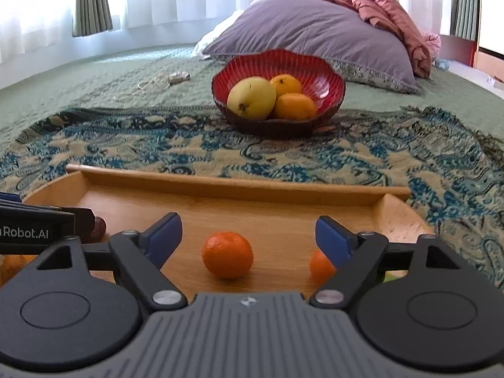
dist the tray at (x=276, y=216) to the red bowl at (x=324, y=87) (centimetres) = 28.2
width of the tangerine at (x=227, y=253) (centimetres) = 3.6
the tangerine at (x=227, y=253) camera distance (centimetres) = 17.8
